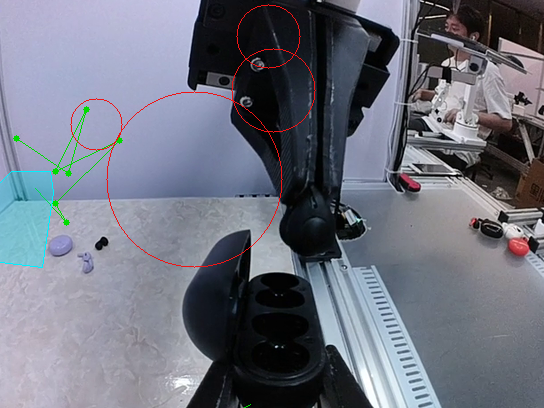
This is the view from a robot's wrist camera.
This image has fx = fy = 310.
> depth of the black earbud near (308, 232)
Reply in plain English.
The black earbud near (308, 232) sits 93 millimeters from the camera.
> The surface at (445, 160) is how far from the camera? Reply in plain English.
Relative to the camera, the surface at (445, 160) sits at a depth of 1119 millimeters.
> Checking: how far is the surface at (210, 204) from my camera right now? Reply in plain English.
The distance from the camera to the surface at (210, 204) is 653 millimeters.
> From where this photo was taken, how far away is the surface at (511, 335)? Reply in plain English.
The camera's distance to the surface at (511, 335) comes out to 324 millimeters.
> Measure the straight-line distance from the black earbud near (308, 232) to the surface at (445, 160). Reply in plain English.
The 3D distance between the black earbud near (308, 232) and the surface at (445, 160) comes to 1244 millimeters.
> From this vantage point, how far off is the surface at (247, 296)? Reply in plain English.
Along the camera's viewing axis, the surface at (247, 296) is 95 millimeters out.
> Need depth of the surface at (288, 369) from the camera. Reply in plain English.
The depth of the surface at (288, 369) is 73 millimeters.
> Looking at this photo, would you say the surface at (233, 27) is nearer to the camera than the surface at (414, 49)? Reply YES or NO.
YES
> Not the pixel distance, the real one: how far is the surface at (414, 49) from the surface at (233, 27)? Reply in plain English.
distance from the surface at (414, 49) to the surface at (233, 27) is roughly 650 millimeters
